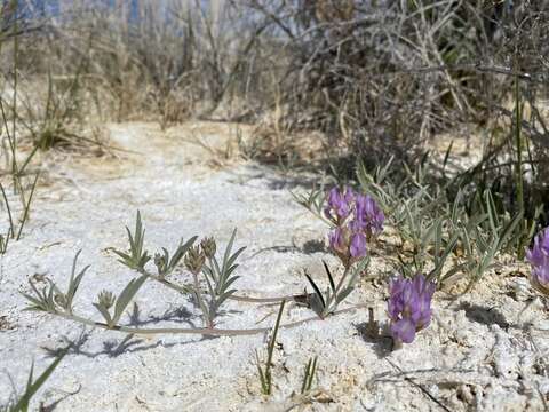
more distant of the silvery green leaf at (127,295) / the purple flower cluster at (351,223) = The purple flower cluster
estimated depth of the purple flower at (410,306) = 38.5cm
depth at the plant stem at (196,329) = 40.4cm
